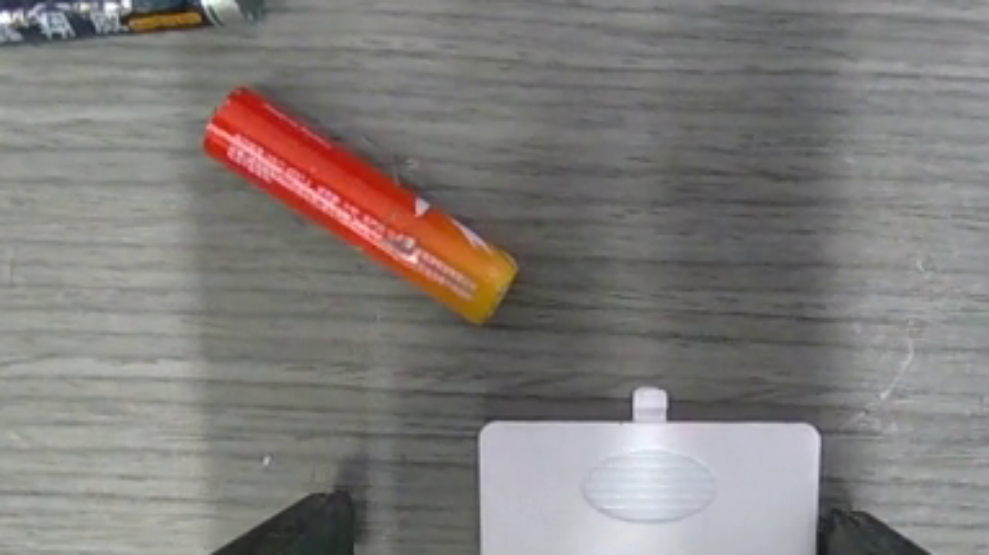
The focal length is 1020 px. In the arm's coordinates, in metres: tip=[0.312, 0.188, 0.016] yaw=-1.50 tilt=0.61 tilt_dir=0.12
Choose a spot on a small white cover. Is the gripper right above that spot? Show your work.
Small white cover: at (646, 533)
Going straight down, the gripper lands at: (584, 526)
Offset right in the picture ~ 0.009 m
Offset up in the picture ~ 0.000 m
Picture right, in the arm's axes = (cos(yaw), sin(yaw)) = (cos(-1.50), sin(-1.50)) = (0.071, -0.997)
Picture up, in the arm's axes = (-sin(yaw), cos(yaw)) = (0.997, 0.071)
Move = offset right * picture right + offset up * picture up = 0.009 * (0.071, -0.997) + 0.000 * (0.997, 0.071) = (0.001, -0.009) m
New position = tip + move = (0.312, 0.188) + (0.001, -0.009) = (0.313, 0.179) m
Distance to move = sqrt(0.001**2 + (-0.009)**2) = 0.009 m
Lined up (within 0.02 m)? 0.009 < 0.02, so yes
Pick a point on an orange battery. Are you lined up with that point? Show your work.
Orange battery: at (251, 135)
Going straight down, the gripper lands at: (584, 526)
Offset right in the picture ~ -0.041 m
Offset up in the picture ~ 0.055 m
Picture right, in the arm's axes = (cos(yaw), sin(yaw)) = (cos(-1.50), sin(-1.50)) = (0.071, -0.997)
Picture up, in the arm's axes = (-sin(yaw), cos(yaw)) = (0.997, 0.071)
Move = offset right * picture right + offset up * picture up = -0.041 * (0.071, -0.997) + 0.055 * (0.997, 0.071) = (0.052, 0.045) m
New position = tip + move = (0.312, 0.188) + (0.052, 0.045) = (0.364, 0.233) m
Distance to move = sqrt(0.052**2 + 0.045**2) = 0.069 m
Lined up (within 0.02 m)? 0.069 >= 0.02, so no
